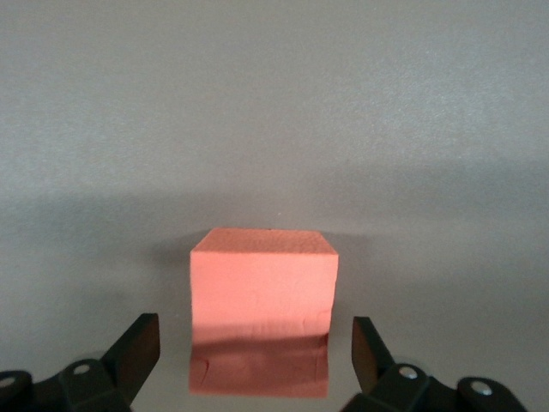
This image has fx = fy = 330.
Give the pixel coordinates of the orange block. Answer in JSON.
Answer: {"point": [262, 308]}
